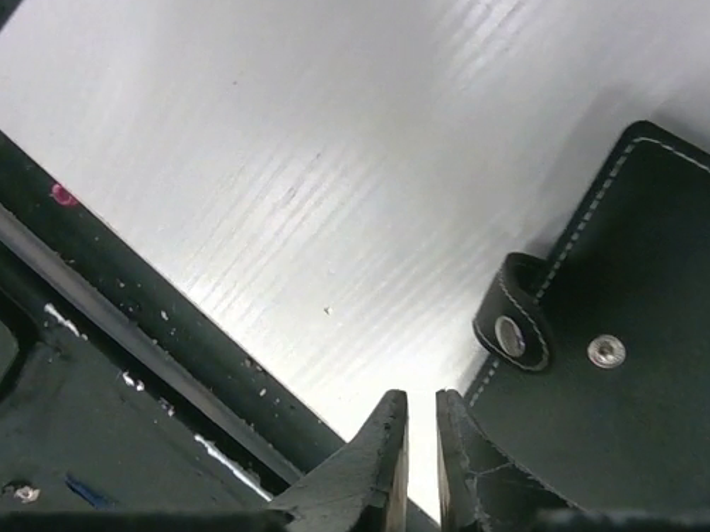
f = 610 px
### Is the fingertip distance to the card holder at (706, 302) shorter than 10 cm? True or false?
True.

